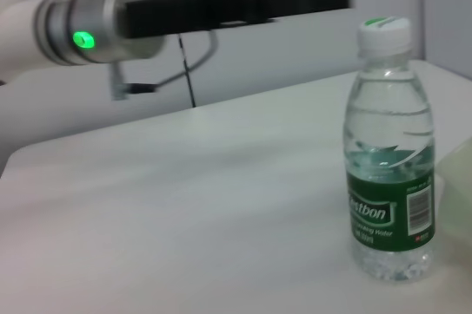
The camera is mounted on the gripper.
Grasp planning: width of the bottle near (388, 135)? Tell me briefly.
Around 0.057 m across.
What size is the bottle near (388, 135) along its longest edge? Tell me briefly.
Estimated 0.180 m.
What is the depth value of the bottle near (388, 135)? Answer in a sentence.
I'd say 0.326 m.
